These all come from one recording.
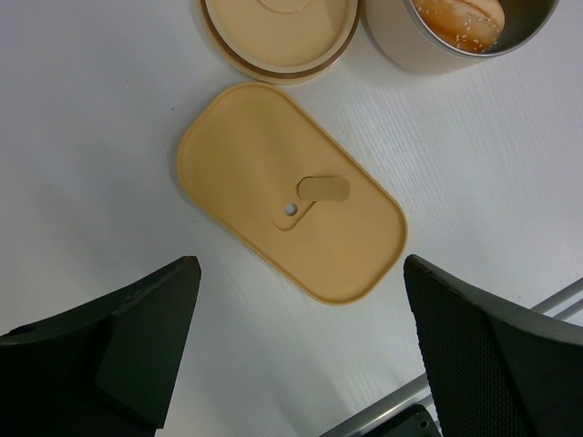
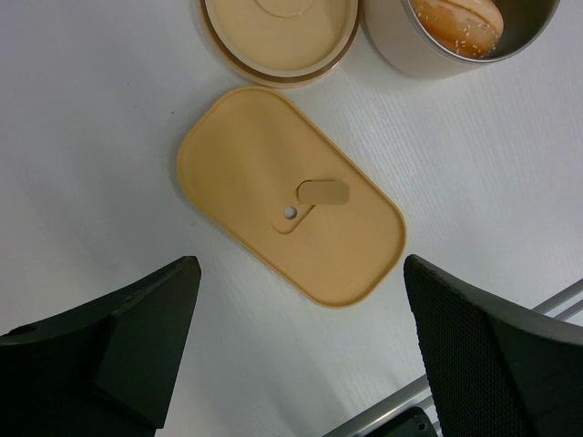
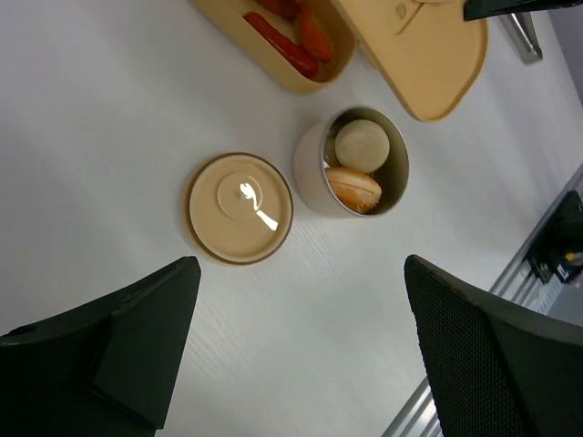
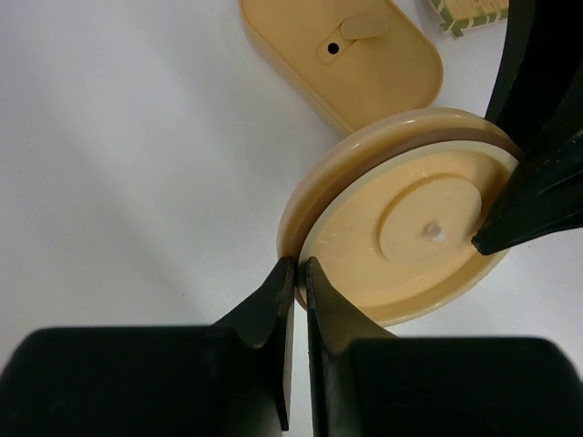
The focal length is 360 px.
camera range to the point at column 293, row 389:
14.5 in
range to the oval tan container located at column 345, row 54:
11.9 in
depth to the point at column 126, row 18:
13.3 in
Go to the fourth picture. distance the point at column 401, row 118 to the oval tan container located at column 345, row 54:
8.3 in
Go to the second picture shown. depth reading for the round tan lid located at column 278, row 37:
9.7 in
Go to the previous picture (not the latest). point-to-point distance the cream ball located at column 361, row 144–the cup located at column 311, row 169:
2.7 in
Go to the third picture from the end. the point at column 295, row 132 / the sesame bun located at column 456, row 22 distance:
4.9 in
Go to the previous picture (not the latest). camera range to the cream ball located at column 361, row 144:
15.1 in
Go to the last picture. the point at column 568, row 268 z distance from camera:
14.4 in
